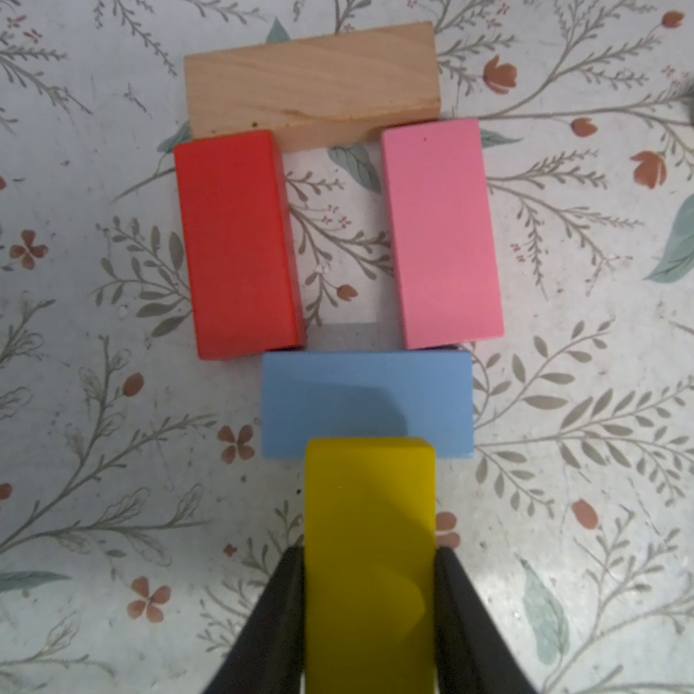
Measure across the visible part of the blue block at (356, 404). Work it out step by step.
True size ≈ 5.9 cm
Opposite edges: (260, 405), (472, 404)
Size in the image = sqrt((472 - 260)^2 + (405 - 404)^2) = 212 px
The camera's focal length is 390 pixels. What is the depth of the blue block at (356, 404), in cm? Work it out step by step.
Distance from the camera = focal length * true size / size in the image = 390 * 5.9 / 212 = 10.9 cm
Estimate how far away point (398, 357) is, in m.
0.110
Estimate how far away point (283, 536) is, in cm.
12.3
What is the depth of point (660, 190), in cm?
12.5
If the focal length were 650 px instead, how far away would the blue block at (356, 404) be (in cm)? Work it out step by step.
Distance from the camera = focal length * true size / size in the image = 650 * 5.9 / 212 = 18.1 cm
